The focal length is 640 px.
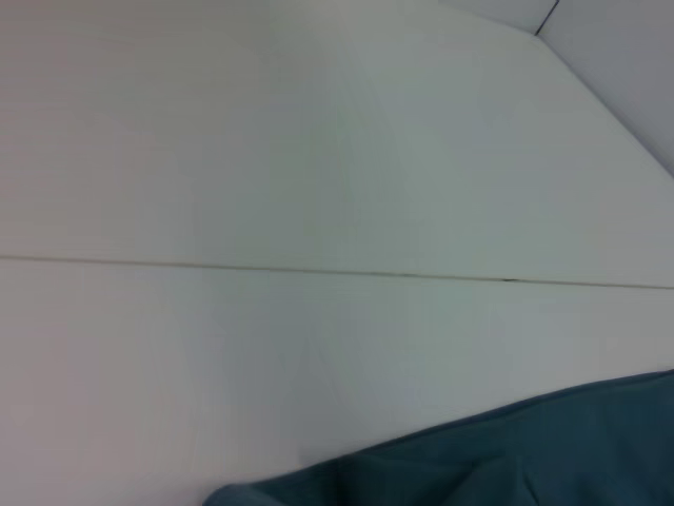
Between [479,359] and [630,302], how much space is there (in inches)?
9.18

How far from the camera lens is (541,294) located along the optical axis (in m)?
0.55

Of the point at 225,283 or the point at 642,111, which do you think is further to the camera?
the point at 642,111

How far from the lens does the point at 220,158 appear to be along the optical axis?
1.597 feet

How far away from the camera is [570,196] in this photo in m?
0.71

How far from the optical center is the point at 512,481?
384 mm

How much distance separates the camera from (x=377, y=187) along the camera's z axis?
0.55 m

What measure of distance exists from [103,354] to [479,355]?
0.832ft

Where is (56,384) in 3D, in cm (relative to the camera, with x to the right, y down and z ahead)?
(-13.0, 6.0, 30.8)

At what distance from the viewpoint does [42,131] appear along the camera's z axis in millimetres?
425

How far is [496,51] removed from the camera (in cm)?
96.7

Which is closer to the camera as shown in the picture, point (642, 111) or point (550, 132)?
point (550, 132)

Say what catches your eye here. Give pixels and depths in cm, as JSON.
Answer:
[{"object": "shirt", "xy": [528, 454], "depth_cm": 40.5}]

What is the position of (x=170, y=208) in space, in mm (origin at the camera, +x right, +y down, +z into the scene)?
(-106, -32, 425)

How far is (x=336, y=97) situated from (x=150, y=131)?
22.6 centimetres

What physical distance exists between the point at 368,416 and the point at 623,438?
20.4 cm

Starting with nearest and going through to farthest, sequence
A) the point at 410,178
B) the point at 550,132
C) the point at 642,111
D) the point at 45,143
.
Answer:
1. the point at 45,143
2. the point at 410,178
3. the point at 550,132
4. the point at 642,111

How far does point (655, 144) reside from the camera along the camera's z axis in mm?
945
